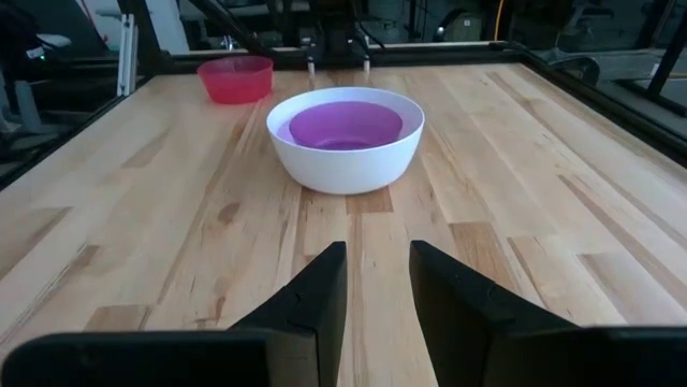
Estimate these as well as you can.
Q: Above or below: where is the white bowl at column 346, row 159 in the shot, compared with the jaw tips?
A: In the shot, the white bowl at column 346, row 159 is above the jaw tips.
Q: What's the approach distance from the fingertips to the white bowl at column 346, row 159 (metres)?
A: It's 0.204 m.
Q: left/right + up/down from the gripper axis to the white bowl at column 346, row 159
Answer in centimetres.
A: Move 1.5 cm left and 2.4 cm down.
